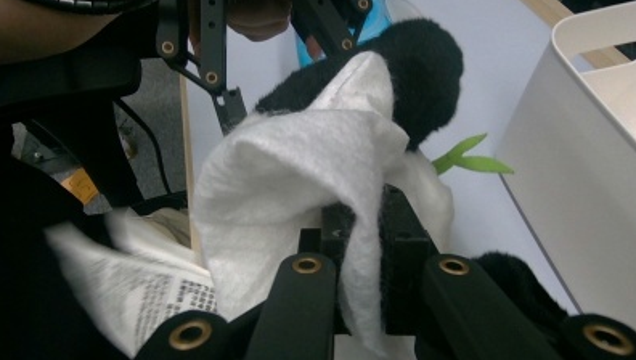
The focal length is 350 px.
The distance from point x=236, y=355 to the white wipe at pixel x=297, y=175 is 0.04m.
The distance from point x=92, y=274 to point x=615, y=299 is 0.43m.
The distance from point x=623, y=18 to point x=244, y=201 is 0.34m.
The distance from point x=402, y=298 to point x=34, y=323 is 0.36m.
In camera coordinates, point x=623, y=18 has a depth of 0.27m.
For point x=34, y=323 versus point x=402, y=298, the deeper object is point x=34, y=323.
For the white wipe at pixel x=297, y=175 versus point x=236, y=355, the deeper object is the white wipe at pixel x=297, y=175.
